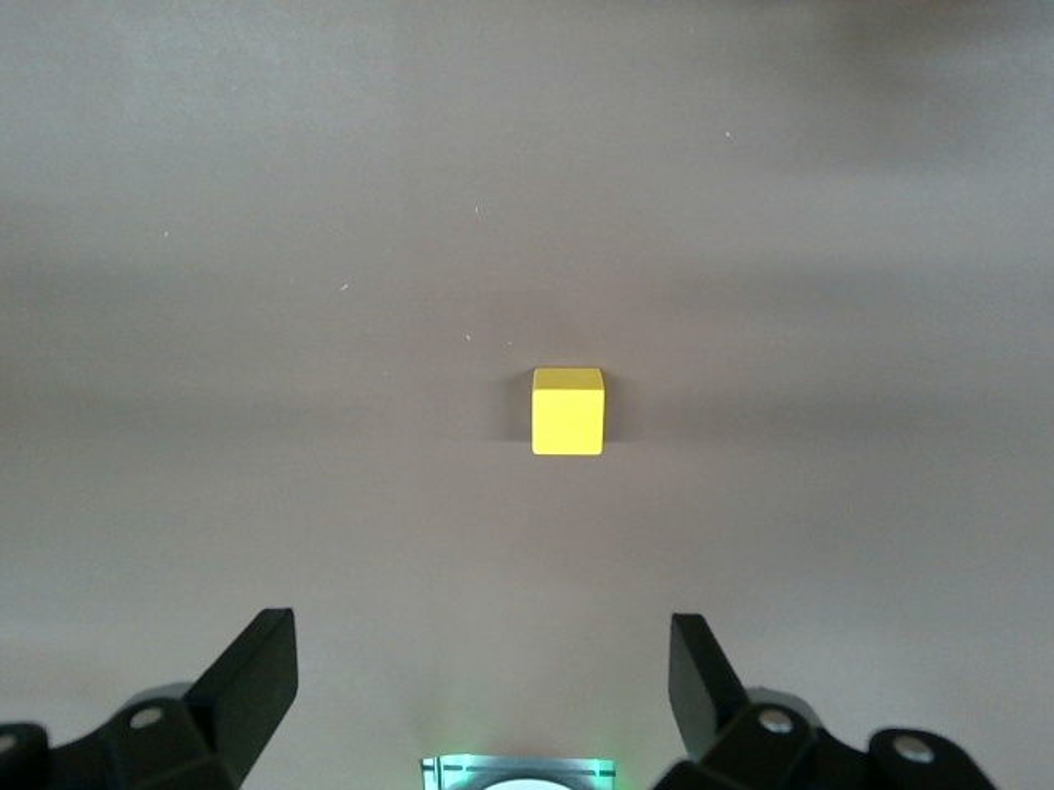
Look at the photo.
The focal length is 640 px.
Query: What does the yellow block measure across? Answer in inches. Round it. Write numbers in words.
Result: Two inches
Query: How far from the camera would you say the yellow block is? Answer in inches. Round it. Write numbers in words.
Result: Seventeen inches
